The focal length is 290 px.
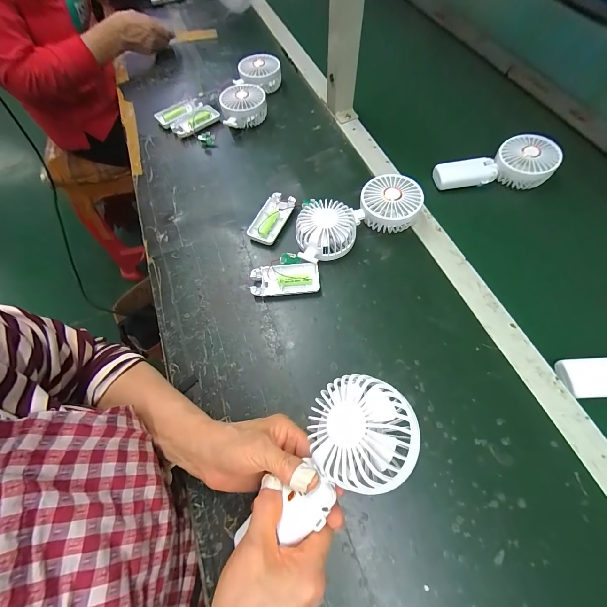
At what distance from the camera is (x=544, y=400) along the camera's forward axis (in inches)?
13.03

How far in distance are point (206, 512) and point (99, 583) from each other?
12.8 cm

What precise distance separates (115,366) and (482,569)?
41.7 centimetres

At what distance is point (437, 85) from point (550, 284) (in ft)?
1.897

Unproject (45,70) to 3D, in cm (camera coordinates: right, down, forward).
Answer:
(-48.0, -43.4, 53.3)

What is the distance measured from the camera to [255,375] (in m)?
0.357

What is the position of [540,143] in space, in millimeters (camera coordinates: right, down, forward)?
(387, -262, 466)

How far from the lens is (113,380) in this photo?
0.979 feet

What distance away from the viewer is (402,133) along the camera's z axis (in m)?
0.847

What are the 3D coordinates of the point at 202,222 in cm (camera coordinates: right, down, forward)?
(-16.5, -13.2, 46.6)

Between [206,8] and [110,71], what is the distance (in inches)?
16.31

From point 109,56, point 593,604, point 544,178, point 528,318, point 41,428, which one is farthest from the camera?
point 109,56

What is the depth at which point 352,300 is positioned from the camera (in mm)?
397

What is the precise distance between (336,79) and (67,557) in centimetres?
86.4

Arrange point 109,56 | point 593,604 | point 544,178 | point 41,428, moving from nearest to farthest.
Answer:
point 41,428 → point 593,604 → point 544,178 → point 109,56

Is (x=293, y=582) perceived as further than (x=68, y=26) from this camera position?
No

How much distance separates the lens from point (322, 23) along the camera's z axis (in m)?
0.848

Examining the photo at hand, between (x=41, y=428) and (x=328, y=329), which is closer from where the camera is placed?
(x=41, y=428)

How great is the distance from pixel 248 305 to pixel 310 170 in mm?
277

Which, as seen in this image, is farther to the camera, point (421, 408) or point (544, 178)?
point (544, 178)

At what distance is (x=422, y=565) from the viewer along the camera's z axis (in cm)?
27.3

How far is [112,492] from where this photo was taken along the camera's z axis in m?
0.212

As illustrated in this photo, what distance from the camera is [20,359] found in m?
0.227
